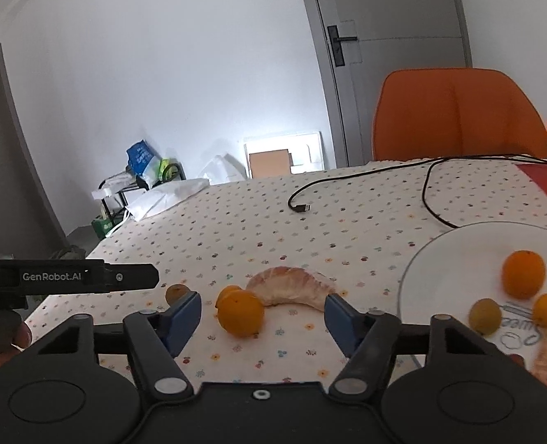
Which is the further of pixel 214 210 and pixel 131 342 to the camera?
pixel 214 210

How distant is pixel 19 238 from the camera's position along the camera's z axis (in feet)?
6.282

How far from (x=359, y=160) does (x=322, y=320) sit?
159.8 cm

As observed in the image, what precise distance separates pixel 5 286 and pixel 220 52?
1779mm

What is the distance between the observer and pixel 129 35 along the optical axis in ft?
5.143

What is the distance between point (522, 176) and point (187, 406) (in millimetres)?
526

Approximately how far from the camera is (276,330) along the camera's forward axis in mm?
244

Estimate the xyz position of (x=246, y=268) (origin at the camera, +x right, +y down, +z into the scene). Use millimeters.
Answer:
(-29, 50, 331)

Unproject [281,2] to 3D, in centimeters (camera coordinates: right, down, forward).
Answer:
(5.4, -119.4, 135.6)

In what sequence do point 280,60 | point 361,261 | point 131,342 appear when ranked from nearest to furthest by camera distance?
point 131,342 → point 361,261 → point 280,60

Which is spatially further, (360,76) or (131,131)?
(131,131)

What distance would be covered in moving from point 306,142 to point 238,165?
45.3 centimetres

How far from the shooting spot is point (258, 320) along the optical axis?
23.1cm

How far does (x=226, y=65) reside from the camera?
1.596 meters

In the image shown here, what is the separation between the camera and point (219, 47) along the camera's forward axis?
1.544m

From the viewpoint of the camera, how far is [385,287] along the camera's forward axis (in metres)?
0.259

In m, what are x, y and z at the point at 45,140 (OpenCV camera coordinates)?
(-1.998, -0.728, 2.085)

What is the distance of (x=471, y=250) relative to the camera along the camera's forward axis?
230 millimetres

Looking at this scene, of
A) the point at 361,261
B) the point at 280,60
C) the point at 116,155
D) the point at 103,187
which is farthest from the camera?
the point at 116,155

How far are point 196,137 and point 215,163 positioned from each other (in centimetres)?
30.5

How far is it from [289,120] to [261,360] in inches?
64.40

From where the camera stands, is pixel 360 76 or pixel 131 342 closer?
pixel 131 342

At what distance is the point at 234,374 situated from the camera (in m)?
0.210
